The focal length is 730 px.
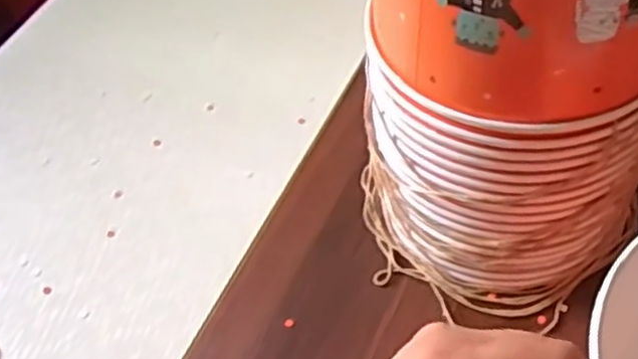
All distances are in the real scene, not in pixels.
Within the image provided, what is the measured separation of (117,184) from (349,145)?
0.536ft

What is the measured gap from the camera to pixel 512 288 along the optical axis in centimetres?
43.8

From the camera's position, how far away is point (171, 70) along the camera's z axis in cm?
62.1

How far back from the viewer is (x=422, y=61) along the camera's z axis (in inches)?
14.05

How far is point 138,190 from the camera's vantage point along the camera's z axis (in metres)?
0.538

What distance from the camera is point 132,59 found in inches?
24.53

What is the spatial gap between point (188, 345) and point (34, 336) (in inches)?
3.73

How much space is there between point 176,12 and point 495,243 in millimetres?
386

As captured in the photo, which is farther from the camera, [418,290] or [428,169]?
[418,290]

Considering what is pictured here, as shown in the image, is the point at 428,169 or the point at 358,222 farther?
the point at 358,222

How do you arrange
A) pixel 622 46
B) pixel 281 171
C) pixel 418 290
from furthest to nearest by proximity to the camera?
pixel 281 171, pixel 418 290, pixel 622 46

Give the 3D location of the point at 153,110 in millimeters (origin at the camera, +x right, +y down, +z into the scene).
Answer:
(-121, -49, 589)

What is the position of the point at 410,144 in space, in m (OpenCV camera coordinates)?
(0.051, -0.018, 0.402)

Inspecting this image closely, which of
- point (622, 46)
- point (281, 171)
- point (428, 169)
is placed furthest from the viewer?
point (281, 171)

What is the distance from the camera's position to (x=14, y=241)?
0.514 metres

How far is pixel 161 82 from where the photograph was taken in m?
0.611

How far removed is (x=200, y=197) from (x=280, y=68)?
0.152m

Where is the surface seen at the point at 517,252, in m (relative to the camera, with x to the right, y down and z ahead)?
(0.116, 0.042, 0.413)

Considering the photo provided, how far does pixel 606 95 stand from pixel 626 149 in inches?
1.48

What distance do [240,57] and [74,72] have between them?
0.127 m

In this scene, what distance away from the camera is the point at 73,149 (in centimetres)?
56.6

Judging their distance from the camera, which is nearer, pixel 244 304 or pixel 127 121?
pixel 244 304

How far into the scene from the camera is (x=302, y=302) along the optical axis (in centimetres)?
45.4
